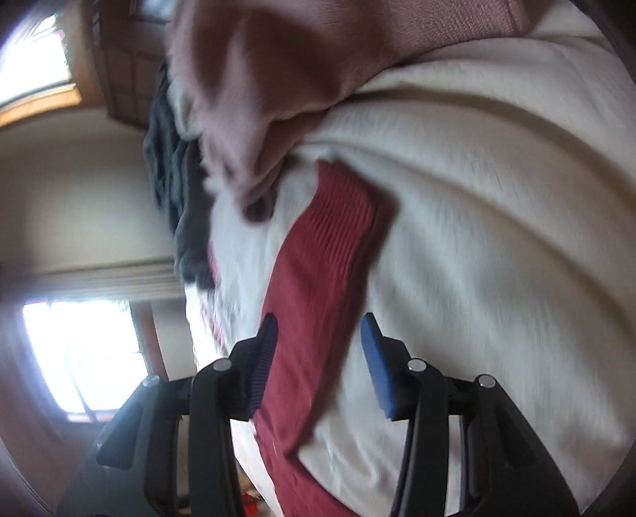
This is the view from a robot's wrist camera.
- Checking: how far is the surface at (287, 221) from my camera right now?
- 24.8 centimetres
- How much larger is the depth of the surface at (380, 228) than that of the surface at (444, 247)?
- 3.5 centimetres
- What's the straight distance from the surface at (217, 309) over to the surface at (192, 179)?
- 32.2 centimetres
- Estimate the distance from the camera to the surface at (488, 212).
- 9.1 centimetres
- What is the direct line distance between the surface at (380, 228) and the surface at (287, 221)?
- 12.3 centimetres
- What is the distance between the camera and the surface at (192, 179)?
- 48.3 centimetres
